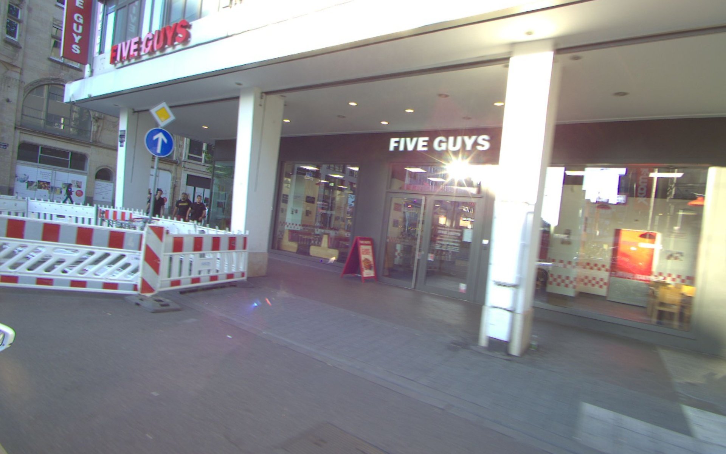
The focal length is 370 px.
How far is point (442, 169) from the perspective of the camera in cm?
1132

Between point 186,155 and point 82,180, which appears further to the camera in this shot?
point 186,155

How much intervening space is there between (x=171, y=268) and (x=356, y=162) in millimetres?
5755

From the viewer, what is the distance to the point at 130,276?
7.01 meters

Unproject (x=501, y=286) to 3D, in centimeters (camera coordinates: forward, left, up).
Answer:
(509, -187, -65)

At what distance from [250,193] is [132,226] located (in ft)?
9.43

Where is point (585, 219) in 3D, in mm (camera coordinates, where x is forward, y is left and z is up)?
(10652, -6311, 481)

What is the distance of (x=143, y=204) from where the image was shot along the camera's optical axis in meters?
12.2

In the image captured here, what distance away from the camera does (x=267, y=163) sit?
8714 millimetres

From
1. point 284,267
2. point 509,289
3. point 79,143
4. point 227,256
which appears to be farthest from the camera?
point 79,143

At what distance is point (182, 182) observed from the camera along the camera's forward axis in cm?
3732

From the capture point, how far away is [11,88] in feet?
86.1

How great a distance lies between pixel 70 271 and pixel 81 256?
62.5 inches

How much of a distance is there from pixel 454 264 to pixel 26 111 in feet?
106

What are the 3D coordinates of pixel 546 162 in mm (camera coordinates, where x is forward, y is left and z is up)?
(5309, -2582, 1027)

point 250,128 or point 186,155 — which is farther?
point 186,155

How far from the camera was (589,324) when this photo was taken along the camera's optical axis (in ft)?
25.1

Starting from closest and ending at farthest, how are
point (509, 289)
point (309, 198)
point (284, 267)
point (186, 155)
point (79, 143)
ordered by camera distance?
point (509, 289) < point (284, 267) < point (309, 198) < point (79, 143) < point (186, 155)

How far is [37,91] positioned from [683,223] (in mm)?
38878

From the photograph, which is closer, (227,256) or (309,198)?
(227,256)

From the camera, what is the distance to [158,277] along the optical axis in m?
5.77

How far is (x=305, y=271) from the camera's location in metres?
10.7

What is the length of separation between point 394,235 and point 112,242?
9.80 meters
